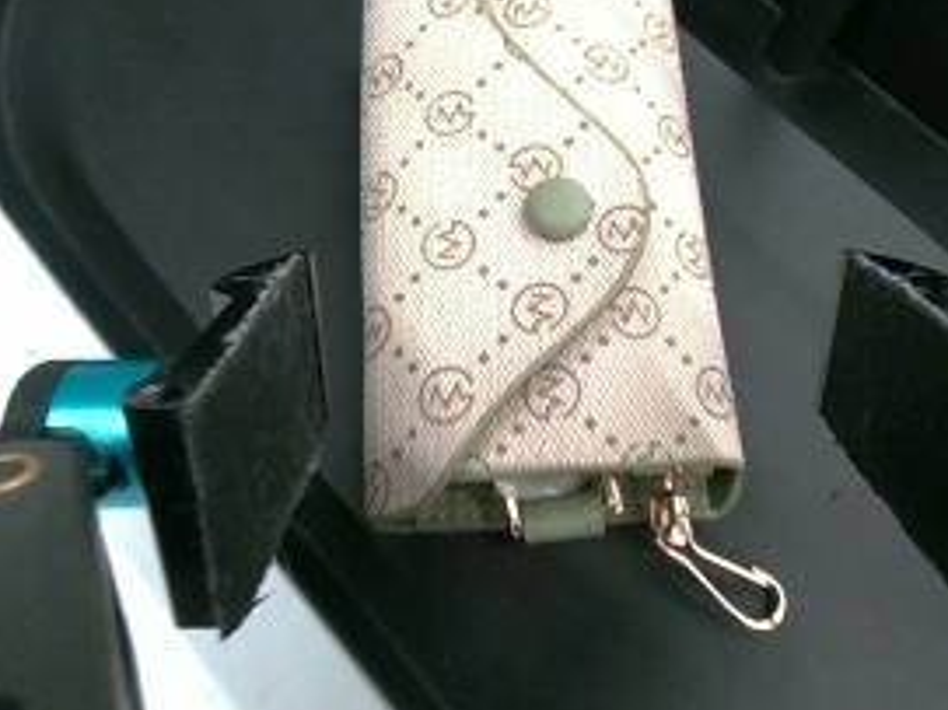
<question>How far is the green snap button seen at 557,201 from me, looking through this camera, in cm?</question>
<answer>11.8 cm</answer>
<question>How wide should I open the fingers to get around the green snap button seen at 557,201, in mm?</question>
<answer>10 mm</answer>
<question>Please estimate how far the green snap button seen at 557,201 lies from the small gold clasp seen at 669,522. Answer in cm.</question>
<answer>5.4 cm</answer>
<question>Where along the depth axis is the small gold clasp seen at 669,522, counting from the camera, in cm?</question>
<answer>12.3 cm</answer>
